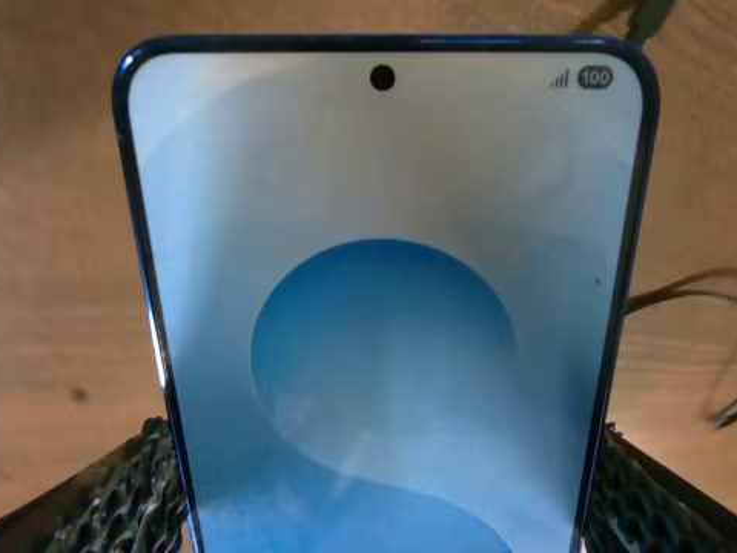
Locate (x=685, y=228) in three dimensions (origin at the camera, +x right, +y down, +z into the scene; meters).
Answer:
(0.160, -0.024, 0.242)

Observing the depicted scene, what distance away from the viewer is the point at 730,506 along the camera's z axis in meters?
0.592

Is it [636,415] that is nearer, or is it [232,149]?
[232,149]

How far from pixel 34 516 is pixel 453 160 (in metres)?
0.071

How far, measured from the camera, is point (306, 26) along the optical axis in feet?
0.459

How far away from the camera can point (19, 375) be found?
177mm

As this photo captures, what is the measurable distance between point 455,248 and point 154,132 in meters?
0.047

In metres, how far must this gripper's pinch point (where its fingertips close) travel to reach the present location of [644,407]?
0.323

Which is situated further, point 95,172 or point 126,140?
point 95,172

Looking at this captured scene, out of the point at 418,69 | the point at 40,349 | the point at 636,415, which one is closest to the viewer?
the point at 418,69

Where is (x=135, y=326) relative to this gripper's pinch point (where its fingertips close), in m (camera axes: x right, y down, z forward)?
(-0.086, -0.016, 0.085)

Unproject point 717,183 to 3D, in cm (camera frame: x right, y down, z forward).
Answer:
(16.9, -4.5, 23.0)

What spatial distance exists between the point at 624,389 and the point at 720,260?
0.103m

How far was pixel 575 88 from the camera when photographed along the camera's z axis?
2.55 inches

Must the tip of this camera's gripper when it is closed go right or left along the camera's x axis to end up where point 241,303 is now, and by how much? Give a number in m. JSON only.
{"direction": "left", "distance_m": 0.024}

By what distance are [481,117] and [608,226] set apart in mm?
25

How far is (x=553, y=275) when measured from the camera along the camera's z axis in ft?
0.242

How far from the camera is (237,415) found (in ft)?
0.283

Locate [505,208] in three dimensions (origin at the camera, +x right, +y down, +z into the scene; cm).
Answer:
(2.0, -1.0, 7.1)

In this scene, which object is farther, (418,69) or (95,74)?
(95,74)

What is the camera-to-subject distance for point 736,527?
58 mm

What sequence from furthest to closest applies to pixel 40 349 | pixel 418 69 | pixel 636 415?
1. pixel 636 415
2. pixel 40 349
3. pixel 418 69

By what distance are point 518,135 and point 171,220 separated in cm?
5.3

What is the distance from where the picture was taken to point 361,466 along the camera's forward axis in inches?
3.44

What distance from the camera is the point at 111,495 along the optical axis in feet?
0.232

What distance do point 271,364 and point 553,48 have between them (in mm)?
63

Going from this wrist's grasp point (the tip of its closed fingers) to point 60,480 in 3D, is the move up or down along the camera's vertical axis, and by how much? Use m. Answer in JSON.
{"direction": "down", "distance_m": 0.050}
